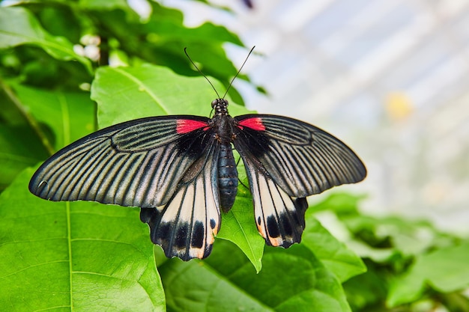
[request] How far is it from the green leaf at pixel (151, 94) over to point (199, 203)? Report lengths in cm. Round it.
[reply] 5 cm.
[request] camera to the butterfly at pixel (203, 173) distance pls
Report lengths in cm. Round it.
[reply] 29 cm.
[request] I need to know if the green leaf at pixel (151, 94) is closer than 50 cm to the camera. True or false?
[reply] True.
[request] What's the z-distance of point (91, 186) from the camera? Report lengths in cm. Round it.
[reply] 26 cm.
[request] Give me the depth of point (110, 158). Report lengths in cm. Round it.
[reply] 27 cm.
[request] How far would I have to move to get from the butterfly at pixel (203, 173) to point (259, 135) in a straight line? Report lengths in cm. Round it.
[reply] 3 cm.
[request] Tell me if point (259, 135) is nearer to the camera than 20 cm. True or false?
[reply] False.
